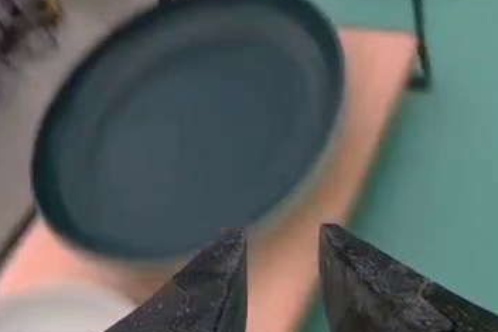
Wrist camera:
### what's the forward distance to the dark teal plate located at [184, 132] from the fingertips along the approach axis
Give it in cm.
approx. 18.3 centimeters

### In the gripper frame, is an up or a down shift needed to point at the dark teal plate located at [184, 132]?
down

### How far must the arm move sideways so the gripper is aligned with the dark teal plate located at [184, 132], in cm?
left by 5.0 centimeters

